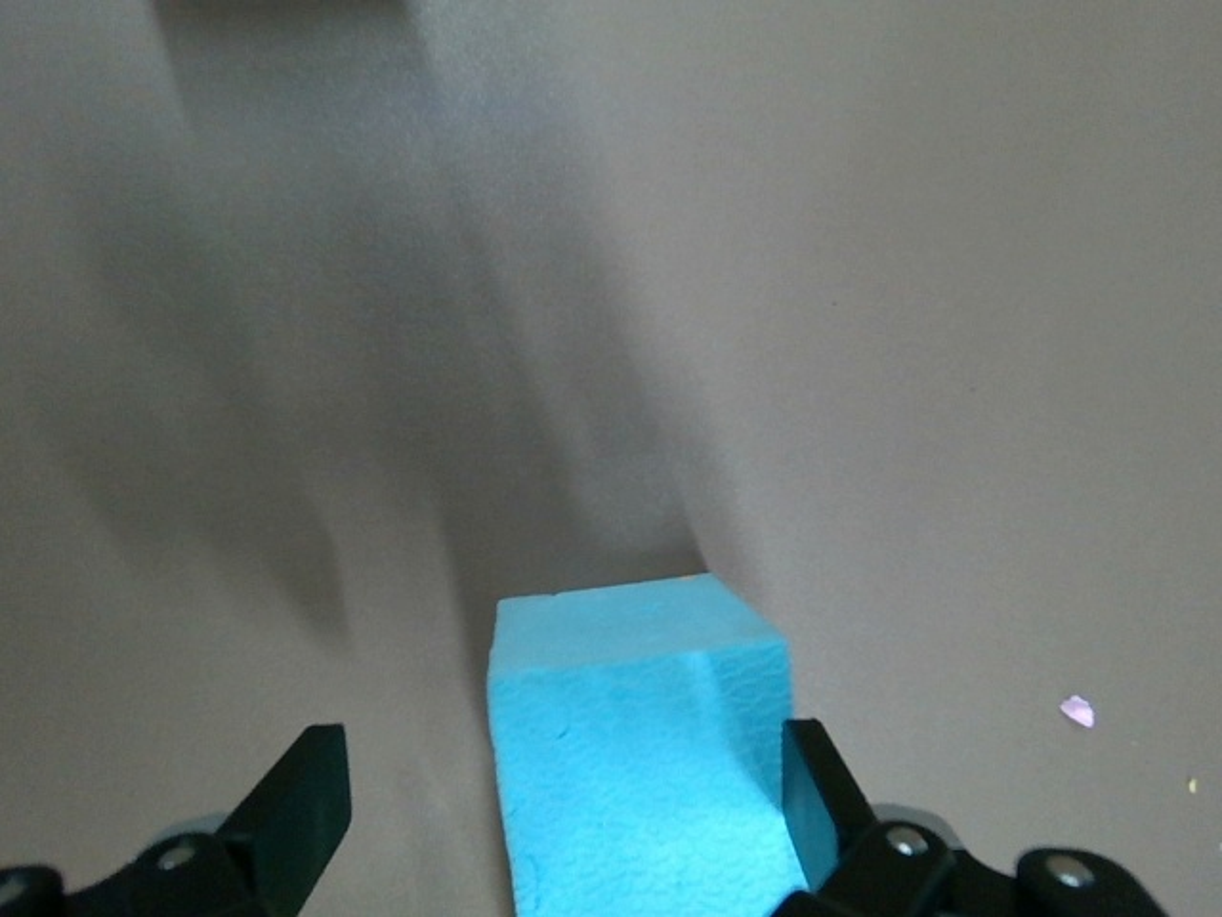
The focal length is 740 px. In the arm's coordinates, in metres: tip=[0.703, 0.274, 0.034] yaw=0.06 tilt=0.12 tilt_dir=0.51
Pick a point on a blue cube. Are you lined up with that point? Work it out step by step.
Blue cube: pixel (640, 755)
Where the gripper would land: (566, 730)
Gap right in the picture ~ 0.012 m
Gap up in the picture ~ 0.006 m (measured in the arm's xy plane; from this camera angle, the point appears below the landing spot)
Picture right, in the arm's axes = (cos(yaw), sin(yaw)) = (cos(0.06), sin(0.06)) = (0.998, 0.060)
Picture up, in the arm's axes = (-sin(yaw), cos(yaw)) = (-0.060, 0.998)
Move = gap right * picture right + gap up * picture up = 0.012 * (0.998, 0.060) + 0.006 * (-0.060, 0.998) = (0.012, 0.007) m
New position = tip + move = (0.703, 0.274) + (0.012, 0.007) = (0.715, 0.281) m
Length of the move = sqrt(0.012**2 + 0.007**2) = 0.014 m
Lined up (within 0.02 m)? 0.014 < 0.02, so yes
